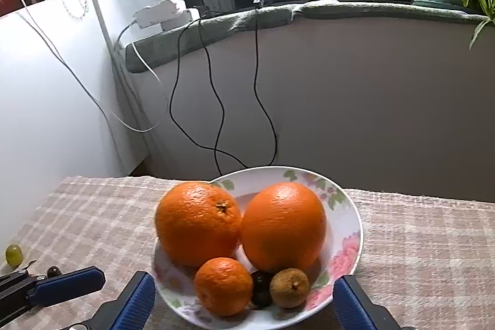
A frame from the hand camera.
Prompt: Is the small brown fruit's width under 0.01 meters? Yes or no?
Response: no

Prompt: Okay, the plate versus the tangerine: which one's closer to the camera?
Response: the tangerine

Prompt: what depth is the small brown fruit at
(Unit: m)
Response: 0.162 meters

